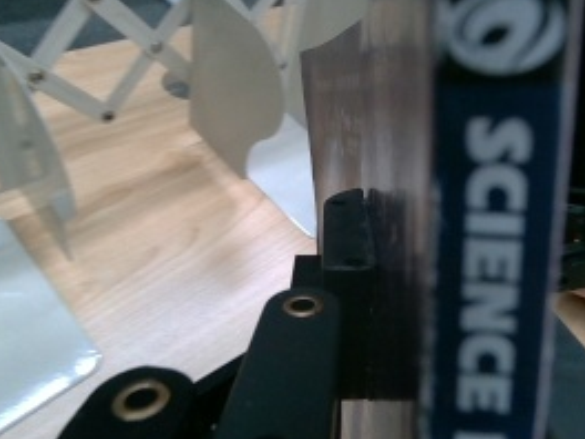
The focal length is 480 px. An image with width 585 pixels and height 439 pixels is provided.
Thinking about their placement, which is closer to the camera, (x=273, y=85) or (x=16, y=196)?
(x=273, y=85)

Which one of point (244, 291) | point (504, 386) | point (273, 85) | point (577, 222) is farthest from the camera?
point (577, 222)

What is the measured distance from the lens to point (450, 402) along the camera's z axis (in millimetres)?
47

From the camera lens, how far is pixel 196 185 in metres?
0.40

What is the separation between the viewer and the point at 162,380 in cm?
6.6

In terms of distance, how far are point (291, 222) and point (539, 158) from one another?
0.35 meters

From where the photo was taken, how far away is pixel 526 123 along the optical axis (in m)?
0.04

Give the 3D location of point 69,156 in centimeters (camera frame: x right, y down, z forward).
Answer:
(-17.4, -5.0, 39.1)

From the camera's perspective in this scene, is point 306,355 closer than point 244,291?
Yes

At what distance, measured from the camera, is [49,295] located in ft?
1.05

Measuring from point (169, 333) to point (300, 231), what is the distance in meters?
0.13

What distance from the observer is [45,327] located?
0.31m

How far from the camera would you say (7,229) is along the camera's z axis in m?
0.34

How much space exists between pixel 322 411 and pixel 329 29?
373 mm

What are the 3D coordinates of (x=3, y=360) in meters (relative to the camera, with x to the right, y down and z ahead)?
(-0.164, 0.080, 0.290)

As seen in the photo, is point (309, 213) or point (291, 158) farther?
point (291, 158)

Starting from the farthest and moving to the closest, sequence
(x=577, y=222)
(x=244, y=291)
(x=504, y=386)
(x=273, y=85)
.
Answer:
1. (x=577, y=222)
2. (x=244, y=291)
3. (x=273, y=85)
4. (x=504, y=386)

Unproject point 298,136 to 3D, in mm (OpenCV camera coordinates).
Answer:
(6, -78, 453)

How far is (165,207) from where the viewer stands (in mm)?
379

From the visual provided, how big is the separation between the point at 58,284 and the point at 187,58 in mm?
185

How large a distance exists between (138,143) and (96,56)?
0.391ft

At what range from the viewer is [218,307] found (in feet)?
1.10

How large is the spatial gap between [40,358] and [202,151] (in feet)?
0.66
